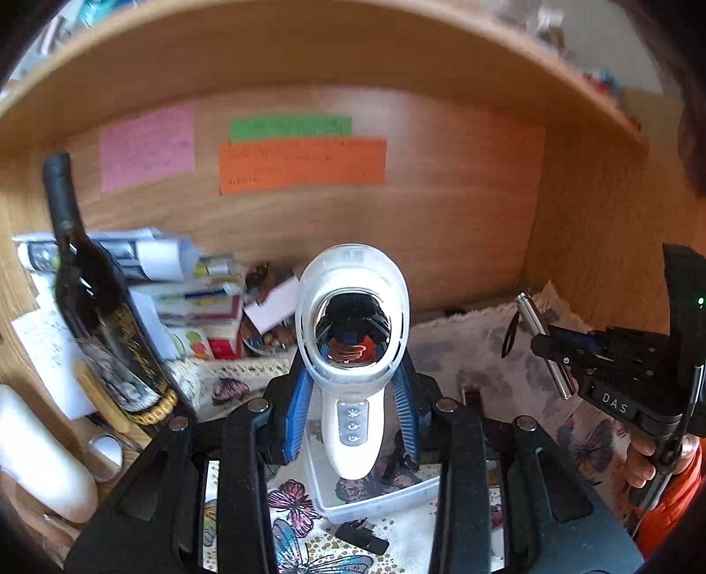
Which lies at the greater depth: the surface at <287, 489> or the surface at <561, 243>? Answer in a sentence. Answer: Of the pair the surface at <287, 489> and the surface at <561, 243>, the one farther out is the surface at <561, 243>.
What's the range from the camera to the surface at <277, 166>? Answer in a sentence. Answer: From where the picture was taken, the surface at <277, 166> is about 292 mm away.
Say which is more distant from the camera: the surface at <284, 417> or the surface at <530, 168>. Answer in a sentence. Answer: In terms of distance to the camera, between the surface at <284, 417> and the surface at <530, 168> the larger belongs to the surface at <530, 168>.
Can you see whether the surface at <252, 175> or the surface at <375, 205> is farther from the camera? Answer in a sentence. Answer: Of the surface at <252, 175> and the surface at <375, 205>, the one with the larger depth is the surface at <375, 205>.
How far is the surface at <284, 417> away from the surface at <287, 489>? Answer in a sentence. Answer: The straight-line distance between the surface at <284, 417> and the surface at <287, 489> is 181 mm.
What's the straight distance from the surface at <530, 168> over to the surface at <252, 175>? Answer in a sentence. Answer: The distance of the surface at <530, 168> from the surface at <252, 175> is about 450 mm.
